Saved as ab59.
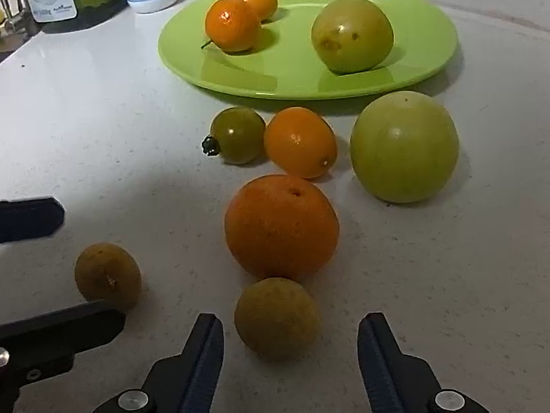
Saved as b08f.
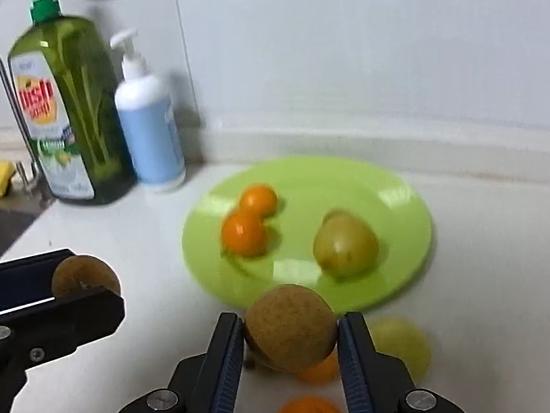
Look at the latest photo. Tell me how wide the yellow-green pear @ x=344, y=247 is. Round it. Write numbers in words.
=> two inches
